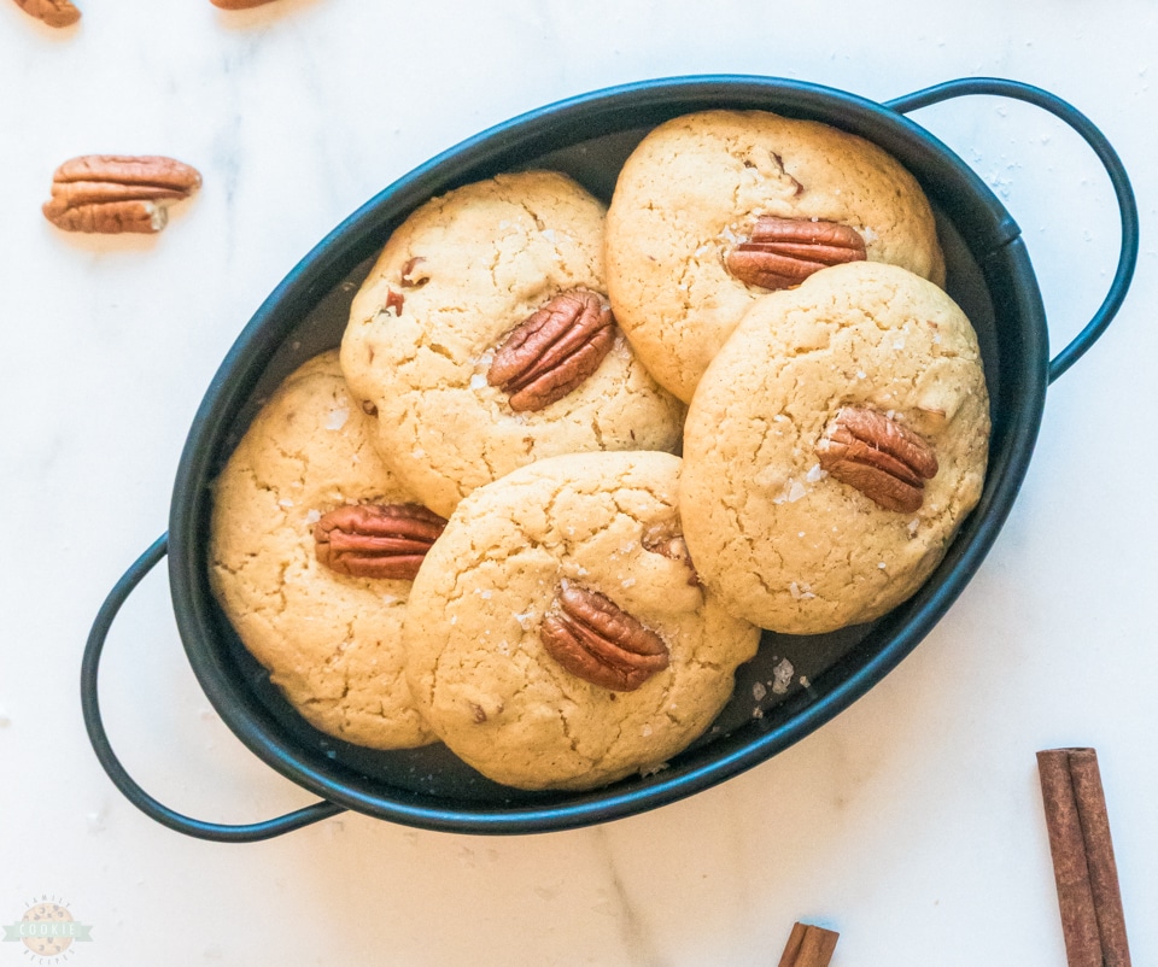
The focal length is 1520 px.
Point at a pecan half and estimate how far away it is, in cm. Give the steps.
Location: (117, 193)
Edge pixels: (45, 203), (200, 182)
Size in the image = √((200 - 45)² + (203 - 182)²) = 156 px
Real size ≈ 3.4 cm
Depth = focal length × real size / size in the image = 1520 × 3.4 / 156 = 33.1 cm
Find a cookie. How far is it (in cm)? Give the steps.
Location: (290, 575)
Edge pixels: (282, 384), (351, 742)
Size in the image = √((351 - 282)² + (742 - 384)²) = 365 px
Real size ≈ 7.3 cm
Depth = focal length × real size / size in the image = 1520 × 7.3 / 365 = 30.4 cm
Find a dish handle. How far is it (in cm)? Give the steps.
Location: (112, 759)
Edge pixels: (95, 621), (235, 841)
Size in the image = √((235 - 95)² + (841 - 621)²) = 261 px
Real size ≈ 5.2 cm
Depth = focal length × real size / size in the image = 1520 × 5.2 / 261 = 30.3 cm
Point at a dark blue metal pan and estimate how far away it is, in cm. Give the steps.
Location: (812, 662)
Edge pixels: (103, 756), (1116, 163)
Size in the image = √((1116 - 103)² + (756 - 163)²) = 1174 px
Real size ≈ 22.9 cm
Depth = focal length × real size / size in the image = 1520 × 22.9 / 1174 = 29.6 cm
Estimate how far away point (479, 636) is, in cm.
28.8
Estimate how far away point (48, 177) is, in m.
0.330
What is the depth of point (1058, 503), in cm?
32.5
